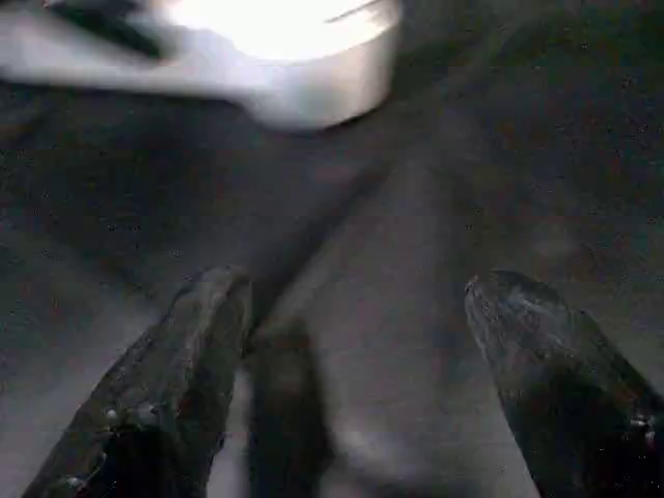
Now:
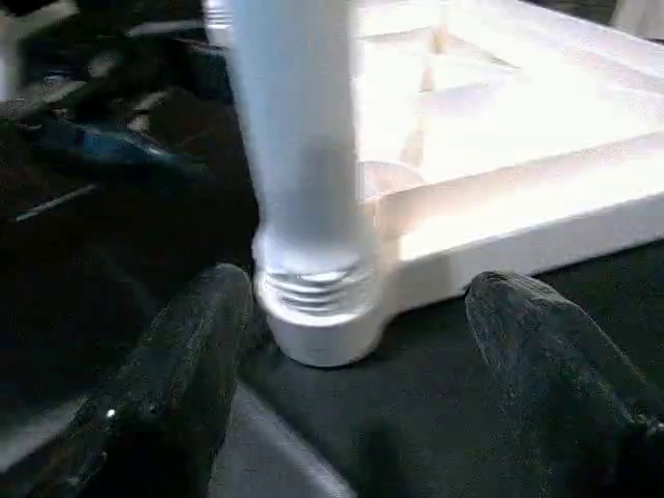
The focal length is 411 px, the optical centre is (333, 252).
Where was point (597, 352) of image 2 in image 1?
on the gripper
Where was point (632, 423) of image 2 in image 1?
on the gripper
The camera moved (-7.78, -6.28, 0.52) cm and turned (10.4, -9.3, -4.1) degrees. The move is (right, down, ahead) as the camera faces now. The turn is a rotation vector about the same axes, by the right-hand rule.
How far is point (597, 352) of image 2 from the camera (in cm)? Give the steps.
In image 1: it moves with the camera, so can't triangulate
Estimated depth ≈ 6.5 cm
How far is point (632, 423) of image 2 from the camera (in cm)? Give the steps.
In image 1: it moves with the camera, so can't triangulate
Estimated depth ≈ 5.4 cm
